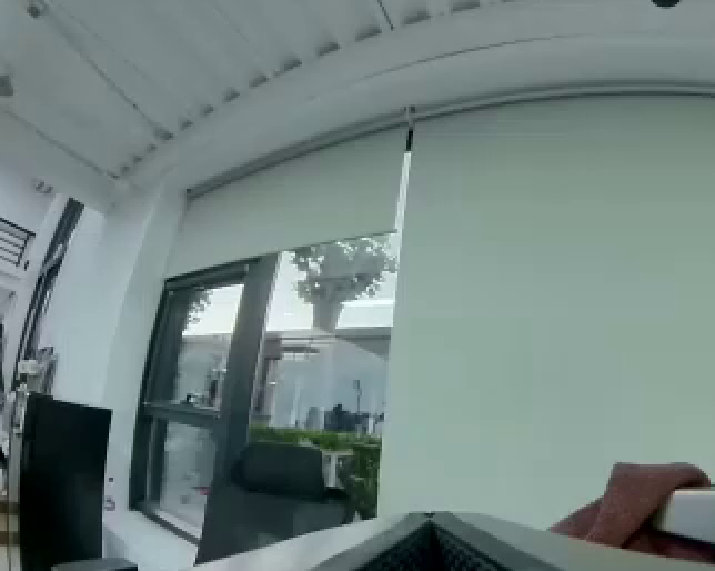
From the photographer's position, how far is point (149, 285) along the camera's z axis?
2.206 metres

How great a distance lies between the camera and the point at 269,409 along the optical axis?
4.855 ft

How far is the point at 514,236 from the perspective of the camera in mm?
1122

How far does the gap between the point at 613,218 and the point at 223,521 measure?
1710 millimetres

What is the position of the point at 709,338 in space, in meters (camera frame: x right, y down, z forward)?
(1.040, 0.112, 0.659)

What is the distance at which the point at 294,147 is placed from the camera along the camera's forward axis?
6.586 ft

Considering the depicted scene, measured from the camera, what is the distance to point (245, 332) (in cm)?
169.7

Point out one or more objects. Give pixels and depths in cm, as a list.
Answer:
- chair [269, 485]: 102.2 cm

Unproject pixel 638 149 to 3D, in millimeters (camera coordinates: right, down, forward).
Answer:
(1042, -584, 1007)

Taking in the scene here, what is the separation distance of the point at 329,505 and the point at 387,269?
0.916 metres

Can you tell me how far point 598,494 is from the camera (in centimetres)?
66.3

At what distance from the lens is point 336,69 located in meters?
1.697

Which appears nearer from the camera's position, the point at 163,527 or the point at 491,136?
the point at 491,136

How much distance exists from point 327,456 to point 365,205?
109.7cm

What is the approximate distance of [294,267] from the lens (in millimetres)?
1693

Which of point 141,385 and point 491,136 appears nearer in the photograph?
point 491,136

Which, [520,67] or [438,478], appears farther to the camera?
[520,67]

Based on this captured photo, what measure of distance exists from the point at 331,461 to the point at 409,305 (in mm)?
688
